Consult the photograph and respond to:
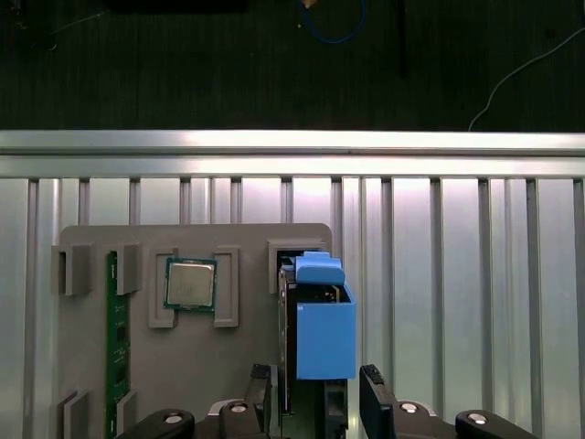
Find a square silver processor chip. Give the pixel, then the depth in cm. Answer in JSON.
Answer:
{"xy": [191, 283], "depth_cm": 25.9}

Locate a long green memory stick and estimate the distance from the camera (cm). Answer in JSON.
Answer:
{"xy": [114, 337], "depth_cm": 25.0}

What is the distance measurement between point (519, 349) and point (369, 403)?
0.221 m

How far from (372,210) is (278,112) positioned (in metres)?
0.872

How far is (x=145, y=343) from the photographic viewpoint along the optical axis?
26.9 cm

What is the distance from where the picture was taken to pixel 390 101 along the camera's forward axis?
110.3 cm

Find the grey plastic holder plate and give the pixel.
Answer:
(247,367)

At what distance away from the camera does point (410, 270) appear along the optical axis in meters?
0.284

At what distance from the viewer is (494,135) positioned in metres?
0.287

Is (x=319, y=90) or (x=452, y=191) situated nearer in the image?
(x=452, y=191)

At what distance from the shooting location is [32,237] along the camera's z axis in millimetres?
276

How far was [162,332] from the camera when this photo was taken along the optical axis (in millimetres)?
270

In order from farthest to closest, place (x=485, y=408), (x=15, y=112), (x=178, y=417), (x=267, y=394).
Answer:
(x=15, y=112)
(x=485, y=408)
(x=267, y=394)
(x=178, y=417)

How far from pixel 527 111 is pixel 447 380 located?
3.772ft

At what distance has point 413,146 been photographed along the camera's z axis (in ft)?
0.939

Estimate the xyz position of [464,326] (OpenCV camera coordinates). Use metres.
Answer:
(0.136, 0.082, 0.284)

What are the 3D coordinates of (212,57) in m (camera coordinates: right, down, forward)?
(-0.243, -0.503, 1.088)

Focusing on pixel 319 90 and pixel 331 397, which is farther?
pixel 319 90

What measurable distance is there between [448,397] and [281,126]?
3.039 feet

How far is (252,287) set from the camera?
27.2 cm

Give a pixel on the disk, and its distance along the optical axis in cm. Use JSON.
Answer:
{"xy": [324, 334], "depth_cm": 12.4}
